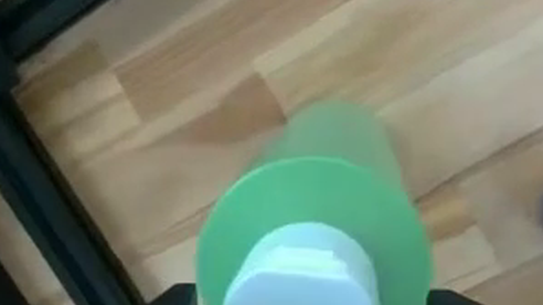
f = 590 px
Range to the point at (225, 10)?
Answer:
Roughly 0.25 m.
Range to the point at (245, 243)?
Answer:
Roughly 0.12 m.
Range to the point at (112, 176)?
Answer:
Roughly 0.26 m.
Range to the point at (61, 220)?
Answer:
Roughly 0.25 m.
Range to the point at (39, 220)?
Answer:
Roughly 0.25 m.
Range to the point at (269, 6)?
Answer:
Roughly 0.24 m.
